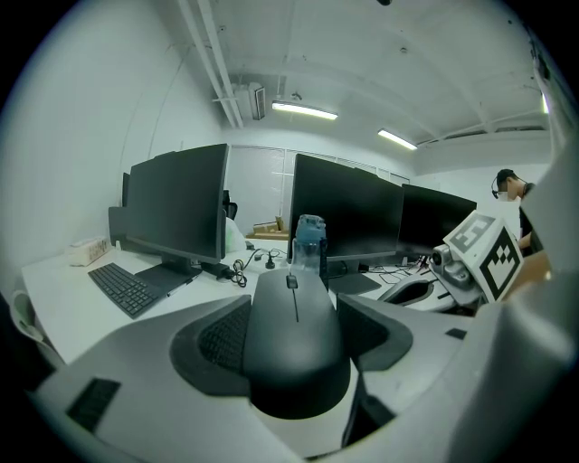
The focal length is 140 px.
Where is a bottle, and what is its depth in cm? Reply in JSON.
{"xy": [310, 231], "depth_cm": 28.5}
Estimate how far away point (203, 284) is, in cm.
40.0
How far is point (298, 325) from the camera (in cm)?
6.9
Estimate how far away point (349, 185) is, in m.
0.417
